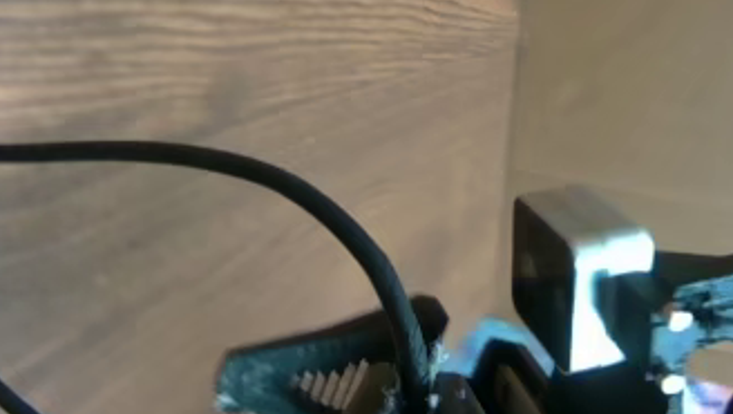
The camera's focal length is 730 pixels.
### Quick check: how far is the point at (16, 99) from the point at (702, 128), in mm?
Best guess: 715mm.

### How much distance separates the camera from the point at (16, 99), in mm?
Approximately 324mm.

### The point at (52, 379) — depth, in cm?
That's 37.7cm.

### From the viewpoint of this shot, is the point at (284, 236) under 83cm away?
Yes.

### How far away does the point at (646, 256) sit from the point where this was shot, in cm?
Approximately 18.7cm.

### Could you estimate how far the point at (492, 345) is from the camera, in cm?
It's 25.7cm away.

